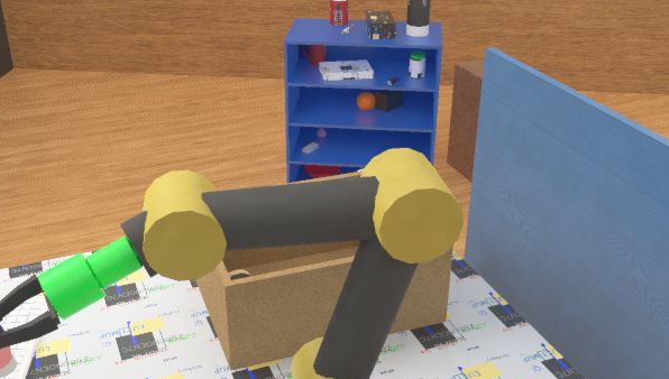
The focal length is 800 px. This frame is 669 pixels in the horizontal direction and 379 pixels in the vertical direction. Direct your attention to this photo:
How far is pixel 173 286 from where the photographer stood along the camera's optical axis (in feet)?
5.043

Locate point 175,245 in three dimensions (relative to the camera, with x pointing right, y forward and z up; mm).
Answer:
(-197, 982, -69)

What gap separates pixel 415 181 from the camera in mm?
940

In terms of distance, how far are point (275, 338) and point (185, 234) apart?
0.408 metres

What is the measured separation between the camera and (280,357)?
4.430 feet

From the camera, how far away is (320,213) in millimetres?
969

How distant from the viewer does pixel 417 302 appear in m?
1.405

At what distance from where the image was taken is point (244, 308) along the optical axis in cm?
127.8

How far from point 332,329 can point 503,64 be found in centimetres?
92.9

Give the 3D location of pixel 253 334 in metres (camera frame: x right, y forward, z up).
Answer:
(-0.134, 1.308, -0.239)

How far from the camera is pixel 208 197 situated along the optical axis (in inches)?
39.52

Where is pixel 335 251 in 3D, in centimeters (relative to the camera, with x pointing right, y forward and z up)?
(0.1, 164.8, -12.9)

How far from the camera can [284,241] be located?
0.992 meters

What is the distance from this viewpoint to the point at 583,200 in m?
1.598

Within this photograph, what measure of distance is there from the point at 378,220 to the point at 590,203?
77.7 centimetres
